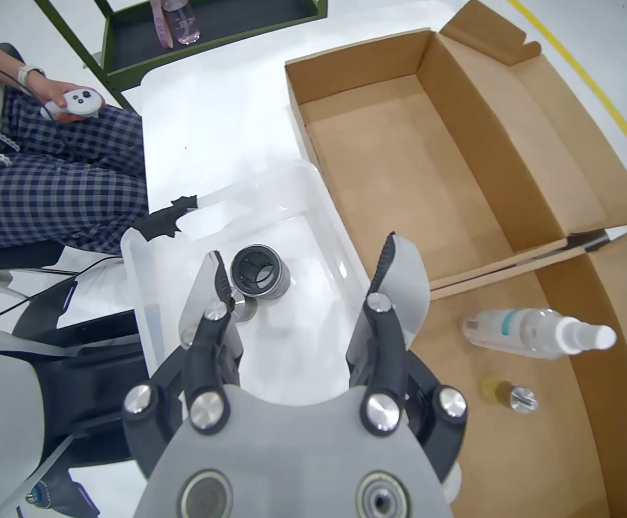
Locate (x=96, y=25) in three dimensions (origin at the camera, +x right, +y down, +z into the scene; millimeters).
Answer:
(-1477, -1555, 1444)

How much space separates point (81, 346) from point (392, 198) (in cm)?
82.9

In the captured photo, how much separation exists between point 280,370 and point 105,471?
0.548 meters

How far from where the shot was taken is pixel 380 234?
0.296 meters

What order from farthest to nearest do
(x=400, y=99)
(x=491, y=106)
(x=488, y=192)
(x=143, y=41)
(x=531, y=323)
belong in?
(x=143, y=41)
(x=400, y=99)
(x=488, y=192)
(x=491, y=106)
(x=531, y=323)

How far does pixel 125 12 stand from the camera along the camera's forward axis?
69.6 cm

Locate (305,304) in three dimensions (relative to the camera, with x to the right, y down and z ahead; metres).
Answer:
(-0.002, 0.070, 0.284)

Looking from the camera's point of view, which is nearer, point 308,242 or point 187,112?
point 308,242

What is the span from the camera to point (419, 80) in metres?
0.351

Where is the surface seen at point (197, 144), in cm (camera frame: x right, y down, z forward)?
(-16.8, -15.7, 35.5)

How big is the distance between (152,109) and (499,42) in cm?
57.6

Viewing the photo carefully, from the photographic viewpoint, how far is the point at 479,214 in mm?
292

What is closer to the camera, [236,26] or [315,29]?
[315,29]

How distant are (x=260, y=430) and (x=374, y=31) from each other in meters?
0.559

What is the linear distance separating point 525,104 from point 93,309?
0.935 metres

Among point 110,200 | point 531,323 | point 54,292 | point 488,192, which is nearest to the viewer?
point 531,323

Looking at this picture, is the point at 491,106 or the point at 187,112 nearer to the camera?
the point at 491,106

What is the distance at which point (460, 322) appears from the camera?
0.262m

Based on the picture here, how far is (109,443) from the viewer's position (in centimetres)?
48.8

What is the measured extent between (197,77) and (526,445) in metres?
0.688

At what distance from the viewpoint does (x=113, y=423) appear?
507 mm

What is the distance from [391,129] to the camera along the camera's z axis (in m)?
0.335

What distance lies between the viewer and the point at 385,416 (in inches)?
2.13
